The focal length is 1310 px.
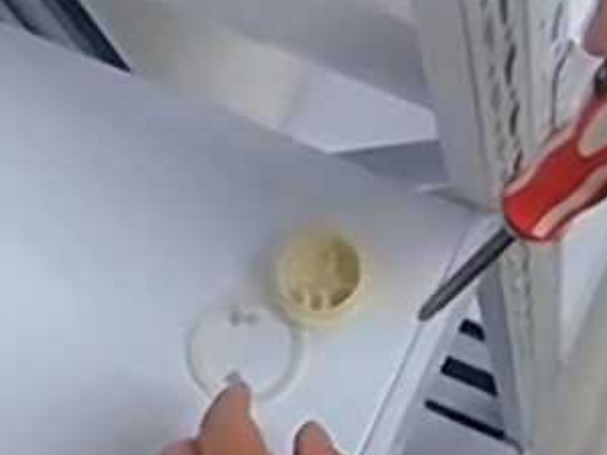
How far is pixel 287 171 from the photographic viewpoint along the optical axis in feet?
2.29

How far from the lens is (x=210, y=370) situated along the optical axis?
657 mm

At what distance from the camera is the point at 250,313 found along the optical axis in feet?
2.18

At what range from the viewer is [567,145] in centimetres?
38.6

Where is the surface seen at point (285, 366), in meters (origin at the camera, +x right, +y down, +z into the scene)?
(-0.008, 0.067, 0.649)

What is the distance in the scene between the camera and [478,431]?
1.48m

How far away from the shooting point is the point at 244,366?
25.78 inches

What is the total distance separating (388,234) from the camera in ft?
2.25

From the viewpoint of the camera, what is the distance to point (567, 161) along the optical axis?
0.39m

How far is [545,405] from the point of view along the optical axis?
151.1 centimetres
